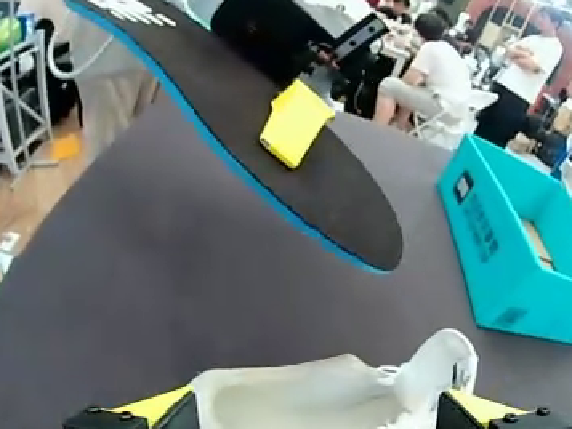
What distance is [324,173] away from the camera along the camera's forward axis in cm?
17.4

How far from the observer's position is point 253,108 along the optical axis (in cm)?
16.0

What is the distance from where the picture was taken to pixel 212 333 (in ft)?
1.10

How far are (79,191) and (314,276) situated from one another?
0.38 metres

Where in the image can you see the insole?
(234,119)

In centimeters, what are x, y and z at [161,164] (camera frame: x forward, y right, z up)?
(53.5, -20.8, 8.9)

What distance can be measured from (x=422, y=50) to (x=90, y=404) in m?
2.50

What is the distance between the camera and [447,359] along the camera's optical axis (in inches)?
7.28

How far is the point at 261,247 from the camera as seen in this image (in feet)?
1.45

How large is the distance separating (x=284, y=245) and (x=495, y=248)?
307 mm

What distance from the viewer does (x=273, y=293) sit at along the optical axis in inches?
15.30

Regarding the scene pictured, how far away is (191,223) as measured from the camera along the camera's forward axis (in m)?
0.45

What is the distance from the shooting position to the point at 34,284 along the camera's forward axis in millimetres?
322

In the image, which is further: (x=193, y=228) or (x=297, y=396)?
(x=193, y=228)

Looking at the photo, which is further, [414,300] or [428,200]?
[428,200]

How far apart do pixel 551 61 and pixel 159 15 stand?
2991 millimetres

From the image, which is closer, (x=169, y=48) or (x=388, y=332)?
(x=169, y=48)

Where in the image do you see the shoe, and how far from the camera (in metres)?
[313, 421], 0.229 metres

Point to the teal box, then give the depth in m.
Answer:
(523, 247), 0.361 m

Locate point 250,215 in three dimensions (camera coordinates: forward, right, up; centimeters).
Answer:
(48.2, -5.0, -0.1)
